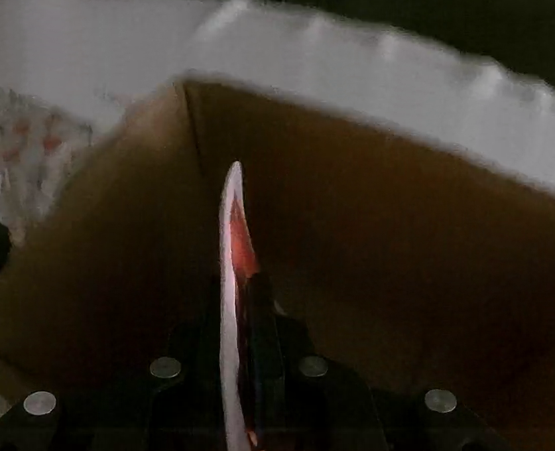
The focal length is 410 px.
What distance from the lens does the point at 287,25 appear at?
48.0 cm

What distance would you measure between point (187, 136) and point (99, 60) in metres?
0.36

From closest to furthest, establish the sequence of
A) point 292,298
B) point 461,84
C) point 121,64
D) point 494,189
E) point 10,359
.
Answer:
point 10,359 → point 494,189 → point 292,298 → point 461,84 → point 121,64

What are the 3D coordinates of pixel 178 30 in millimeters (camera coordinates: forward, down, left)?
(485, -257, 128)

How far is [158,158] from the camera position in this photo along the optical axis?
179 millimetres

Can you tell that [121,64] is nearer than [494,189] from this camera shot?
No

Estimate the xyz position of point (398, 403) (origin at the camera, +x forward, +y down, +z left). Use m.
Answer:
(0.076, 0.037, -0.025)

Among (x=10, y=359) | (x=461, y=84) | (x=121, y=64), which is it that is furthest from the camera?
(x=121, y=64)

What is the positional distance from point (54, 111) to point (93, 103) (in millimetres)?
49

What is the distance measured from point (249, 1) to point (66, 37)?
0.28 meters

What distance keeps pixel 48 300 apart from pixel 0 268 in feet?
0.12

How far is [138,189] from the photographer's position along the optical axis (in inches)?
6.80

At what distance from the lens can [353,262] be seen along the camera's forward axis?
0.21 metres

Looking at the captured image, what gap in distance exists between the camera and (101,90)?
0.42 m

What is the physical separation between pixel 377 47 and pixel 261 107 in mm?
348

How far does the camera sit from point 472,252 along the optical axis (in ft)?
0.55

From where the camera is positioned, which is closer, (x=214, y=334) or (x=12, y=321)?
(x=214, y=334)

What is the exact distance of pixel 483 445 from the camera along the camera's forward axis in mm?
60

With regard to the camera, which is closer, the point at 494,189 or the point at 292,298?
the point at 494,189

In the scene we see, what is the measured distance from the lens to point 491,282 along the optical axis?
0.17 metres

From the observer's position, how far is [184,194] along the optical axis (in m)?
0.21

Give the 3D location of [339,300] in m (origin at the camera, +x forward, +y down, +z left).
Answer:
(0.231, 0.043, -0.036)
